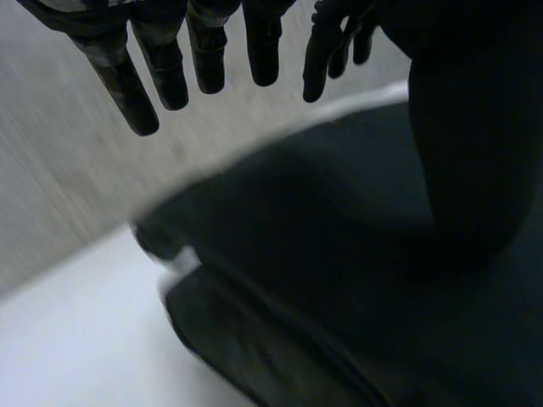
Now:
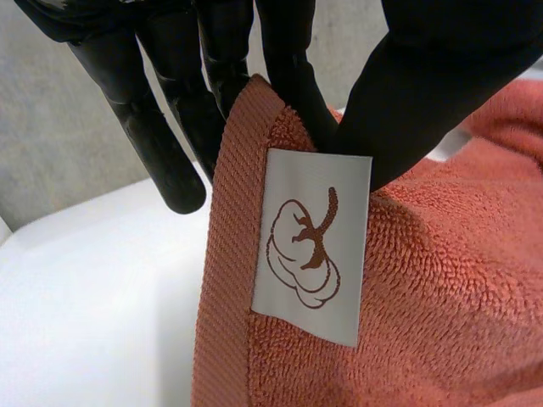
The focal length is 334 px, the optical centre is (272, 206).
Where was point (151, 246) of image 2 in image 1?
out of view
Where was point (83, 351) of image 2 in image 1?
out of view
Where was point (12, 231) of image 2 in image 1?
out of view
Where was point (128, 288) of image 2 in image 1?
out of view
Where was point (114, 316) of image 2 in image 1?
out of view
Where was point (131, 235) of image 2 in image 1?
out of view
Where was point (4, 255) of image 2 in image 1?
out of view
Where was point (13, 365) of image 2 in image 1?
out of view
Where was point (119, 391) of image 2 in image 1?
out of view
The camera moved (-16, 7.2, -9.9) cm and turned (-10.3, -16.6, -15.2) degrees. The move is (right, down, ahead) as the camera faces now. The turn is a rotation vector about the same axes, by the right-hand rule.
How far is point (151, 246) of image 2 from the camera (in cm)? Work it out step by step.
Same point in image 1: out of view, so can't triangulate
Depth by eye: about 37.8 cm
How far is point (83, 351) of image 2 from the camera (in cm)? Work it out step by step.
Same point in image 1: out of view, so can't triangulate
Depth by eye: about 24.8 cm
